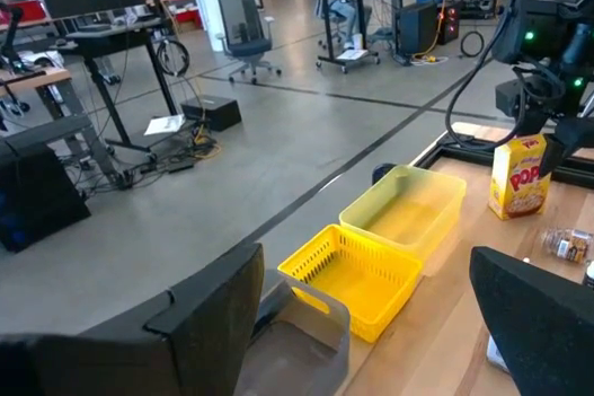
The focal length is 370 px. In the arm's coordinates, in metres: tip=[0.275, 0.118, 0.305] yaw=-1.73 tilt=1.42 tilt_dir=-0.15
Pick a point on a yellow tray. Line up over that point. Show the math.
Yellow tray: at (357, 270)
Spot straight below the gripper: below the picture
Gap right in the picture: about 0.003 m
Gap up in the picture: about 0.318 m
Picture right, in the arm's axes = (cos(yaw), sin(yaw)) = (cos(-1.73), sin(-1.73)) = (-0.159, -0.987)
Picture up, in the arm's axes = (-sin(yaw), cos(yaw)) = (0.987, -0.159)
Move = gap right * picture right + gap up * picture up = 0.003 * (-0.159, -0.987) + 0.318 * (0.987, -0.159) = (0.313, -0.054) m
Target = tip + move = (0.275, 0.118) + (0.313, -0.054) = (0.588, 0.064) m
Length of the move = sqrt(0.313^2 + (-0.054)^2) = 0.318 m
Already lined up (within 0.02 m)? 0.318 >= 0.02, so no
